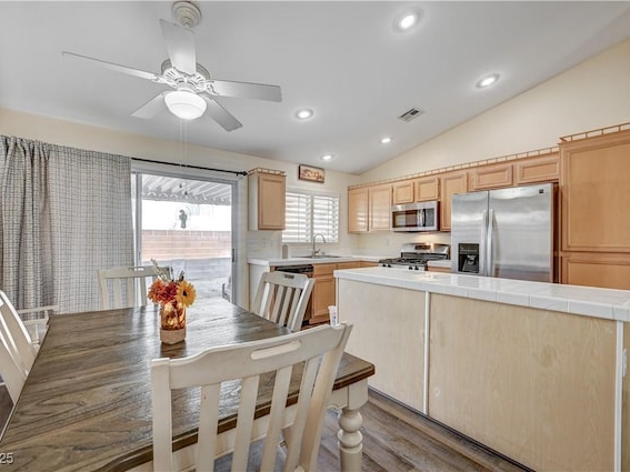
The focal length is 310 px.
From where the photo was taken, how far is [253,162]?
4.26 meters

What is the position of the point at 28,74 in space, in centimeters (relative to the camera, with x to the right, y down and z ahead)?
(-220, -124, 229)

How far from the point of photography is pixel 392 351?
2.17m

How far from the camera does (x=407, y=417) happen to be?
6.67 feet

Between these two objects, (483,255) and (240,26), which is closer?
(240,26)

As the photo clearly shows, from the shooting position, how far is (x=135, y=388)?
93 cm

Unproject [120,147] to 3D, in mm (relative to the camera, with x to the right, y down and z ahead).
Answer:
(-2071, -945, 3202)

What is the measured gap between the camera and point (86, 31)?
1.99 meters

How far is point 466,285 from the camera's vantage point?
5.94ft

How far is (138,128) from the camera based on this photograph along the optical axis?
3.18 meters

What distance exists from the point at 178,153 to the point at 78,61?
4.62 feet

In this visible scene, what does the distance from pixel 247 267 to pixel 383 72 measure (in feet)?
9.19

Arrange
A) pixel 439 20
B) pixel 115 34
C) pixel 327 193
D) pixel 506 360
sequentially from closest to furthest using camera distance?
pixel 506 360, pixel 115 34, pixel 439 20, pixel 327 193

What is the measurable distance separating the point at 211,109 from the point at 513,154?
11.3 feet

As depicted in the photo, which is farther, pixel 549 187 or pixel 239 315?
pixel 549 187

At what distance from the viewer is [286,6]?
2056mm

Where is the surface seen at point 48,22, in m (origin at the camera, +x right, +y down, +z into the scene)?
(-1.71, -1.37, 1.91)

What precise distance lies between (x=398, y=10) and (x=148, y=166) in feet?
9.32

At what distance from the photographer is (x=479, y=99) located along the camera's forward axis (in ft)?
12.1

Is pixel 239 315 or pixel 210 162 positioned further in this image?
pixel 210 162

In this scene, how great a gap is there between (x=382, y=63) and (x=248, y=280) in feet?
9.74

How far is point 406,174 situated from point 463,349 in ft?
11.3

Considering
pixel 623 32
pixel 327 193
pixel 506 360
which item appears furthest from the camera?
pixel 327 193
